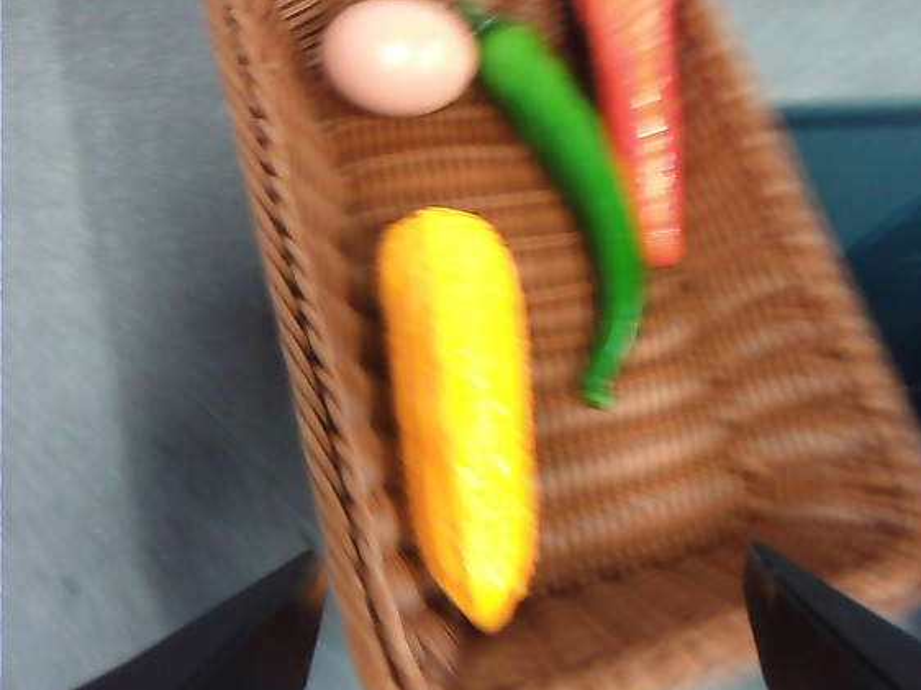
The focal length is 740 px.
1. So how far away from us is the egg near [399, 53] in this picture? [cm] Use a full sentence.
Relative to the camera, the egg near [399, 53] sits at a depth of 28.0 cm.
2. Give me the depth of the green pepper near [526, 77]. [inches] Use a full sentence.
Looking through the camera, the green pepper near [526, 77] is about 11.7 in away.
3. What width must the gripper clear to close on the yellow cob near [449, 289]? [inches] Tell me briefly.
The yellow cob near [449, 289] is roughly 1.7 in across.
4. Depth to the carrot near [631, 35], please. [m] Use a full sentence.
The distance from the camera to the carrot near [631, 35] is 0.293 m.
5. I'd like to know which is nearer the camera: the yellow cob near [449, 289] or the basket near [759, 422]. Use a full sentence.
Of the yellow cob near [449, 289] and the basket near [759, 422], nearest the camera position is the yellow cob.
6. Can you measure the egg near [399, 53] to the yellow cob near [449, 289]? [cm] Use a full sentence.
The real-world distance between the egg near [399, 53] and the yellow cob near [449, 289] is approximately 10.3 cm.
